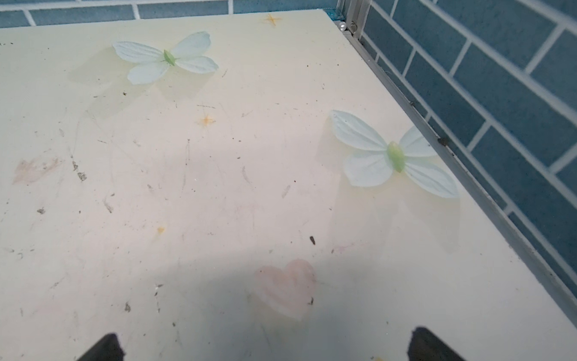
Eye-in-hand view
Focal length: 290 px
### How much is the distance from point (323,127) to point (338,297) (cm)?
13.7 centimetres

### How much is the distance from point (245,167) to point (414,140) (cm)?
14.7 centimetres

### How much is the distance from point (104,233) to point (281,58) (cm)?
24.0 centimetres

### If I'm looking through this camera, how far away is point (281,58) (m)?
0.320 metres

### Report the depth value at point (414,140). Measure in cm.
26.0 centimetres

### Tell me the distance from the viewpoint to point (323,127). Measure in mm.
258 millimetres

